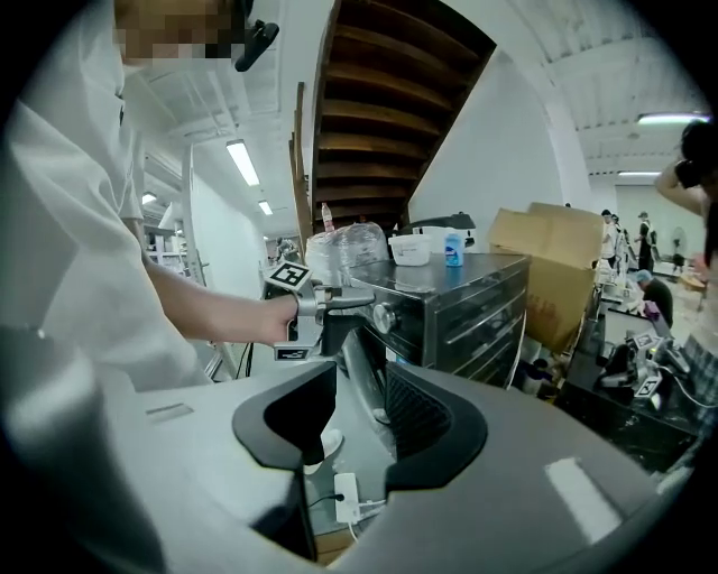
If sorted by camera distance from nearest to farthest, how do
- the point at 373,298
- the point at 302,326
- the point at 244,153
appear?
1. the point at 302,326
2. the point at 373,298
3. the point at 244,153

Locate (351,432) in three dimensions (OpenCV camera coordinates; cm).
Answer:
(-4.5, 84.1, 76.9)

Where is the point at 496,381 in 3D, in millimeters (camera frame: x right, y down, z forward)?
(486, 354, 455)

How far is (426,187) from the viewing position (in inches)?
70.19

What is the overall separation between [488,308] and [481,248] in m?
1.39

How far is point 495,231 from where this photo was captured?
750mm

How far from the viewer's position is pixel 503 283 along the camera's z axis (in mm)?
349

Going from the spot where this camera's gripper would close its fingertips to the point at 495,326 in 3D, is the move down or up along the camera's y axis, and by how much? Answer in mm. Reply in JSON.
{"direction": "down", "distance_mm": 63}

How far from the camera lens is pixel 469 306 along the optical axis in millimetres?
304

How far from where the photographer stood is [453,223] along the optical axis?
1.20 meters

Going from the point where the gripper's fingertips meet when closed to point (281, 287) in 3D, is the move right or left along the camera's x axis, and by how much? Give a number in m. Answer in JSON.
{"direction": "left", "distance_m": 0.121}

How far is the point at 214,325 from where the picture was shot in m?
0.20

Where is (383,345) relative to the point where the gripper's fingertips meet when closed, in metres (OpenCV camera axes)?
(0.065, 0.104, 0.297)

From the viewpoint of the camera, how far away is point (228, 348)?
4.119 feet

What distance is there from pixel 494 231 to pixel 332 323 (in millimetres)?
967

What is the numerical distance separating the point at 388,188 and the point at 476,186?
99.4 centimetres

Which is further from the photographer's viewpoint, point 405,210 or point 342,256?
point 405,210

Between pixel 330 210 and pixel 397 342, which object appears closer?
pixel 397 342

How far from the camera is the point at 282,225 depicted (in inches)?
158.81

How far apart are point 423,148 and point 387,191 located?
63.6 cm

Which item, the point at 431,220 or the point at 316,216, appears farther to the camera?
the point at 316,216

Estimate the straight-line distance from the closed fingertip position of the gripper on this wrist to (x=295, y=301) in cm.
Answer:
17.6

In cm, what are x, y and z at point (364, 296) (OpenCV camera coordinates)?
(0.8, 2.4, 29.4)

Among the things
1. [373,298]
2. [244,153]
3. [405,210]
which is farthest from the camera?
[405,210]

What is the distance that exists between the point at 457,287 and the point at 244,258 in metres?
3.86

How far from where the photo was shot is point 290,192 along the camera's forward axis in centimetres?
360.6

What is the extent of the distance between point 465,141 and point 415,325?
6.197 ft
